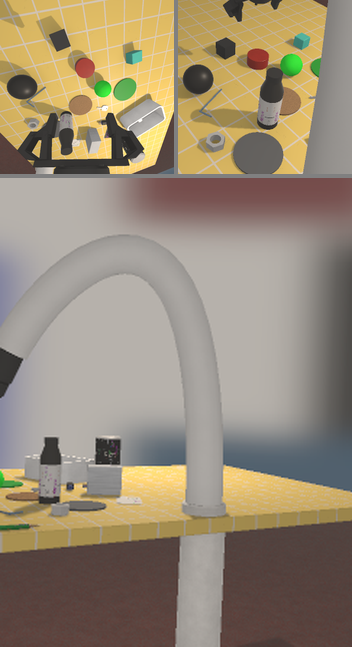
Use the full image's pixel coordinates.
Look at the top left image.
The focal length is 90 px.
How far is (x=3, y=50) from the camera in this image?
0.696 ft

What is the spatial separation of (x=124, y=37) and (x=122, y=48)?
29 millimetres

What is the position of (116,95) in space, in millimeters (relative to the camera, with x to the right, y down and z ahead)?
(116, 35, 347)

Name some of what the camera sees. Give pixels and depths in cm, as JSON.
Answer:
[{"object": "cylinder", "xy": [85, 67], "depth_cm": 24.9}, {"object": "block", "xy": [60, 40], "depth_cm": 20.2}, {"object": "coaster", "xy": [80, 105], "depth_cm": 32.6}, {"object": "hex key", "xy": [34, 96], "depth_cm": 27.2}, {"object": "ball", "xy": [102, 88], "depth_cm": 26.3}, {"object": "bottle", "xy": [66, 133], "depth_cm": 23.9}]

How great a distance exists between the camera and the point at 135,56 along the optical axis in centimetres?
26.7

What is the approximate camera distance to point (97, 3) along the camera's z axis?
0.731 feet

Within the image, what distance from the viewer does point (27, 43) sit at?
21.8cm

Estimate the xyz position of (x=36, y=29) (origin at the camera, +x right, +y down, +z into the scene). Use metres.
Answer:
(-0.126, -0.143, 0.212)

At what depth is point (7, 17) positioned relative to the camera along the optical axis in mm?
192

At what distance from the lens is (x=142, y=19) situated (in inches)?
10.37

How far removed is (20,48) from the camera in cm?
21.9

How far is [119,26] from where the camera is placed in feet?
0.84

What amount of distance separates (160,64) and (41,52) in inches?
16.51

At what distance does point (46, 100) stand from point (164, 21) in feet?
1.49
